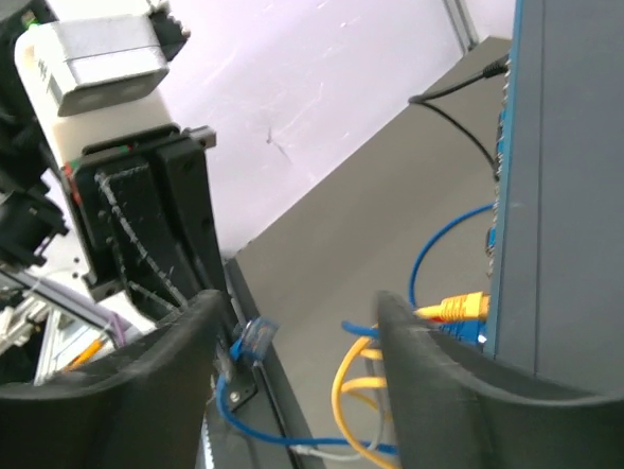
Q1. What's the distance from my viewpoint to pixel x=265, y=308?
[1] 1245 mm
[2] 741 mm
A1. [2] 741 mm

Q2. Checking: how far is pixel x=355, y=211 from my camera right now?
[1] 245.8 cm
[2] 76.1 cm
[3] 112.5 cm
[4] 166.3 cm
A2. [2] 76.1 cm

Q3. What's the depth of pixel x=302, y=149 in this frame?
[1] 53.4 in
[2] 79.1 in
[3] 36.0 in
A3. [3] 36.0 in

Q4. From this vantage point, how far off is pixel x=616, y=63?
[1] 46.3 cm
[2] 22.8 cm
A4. [2] 22.8 cm

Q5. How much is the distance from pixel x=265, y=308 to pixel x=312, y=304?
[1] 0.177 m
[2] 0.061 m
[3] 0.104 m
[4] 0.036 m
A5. [3] 0.104 m

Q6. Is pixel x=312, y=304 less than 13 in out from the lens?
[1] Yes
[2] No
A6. [2] No

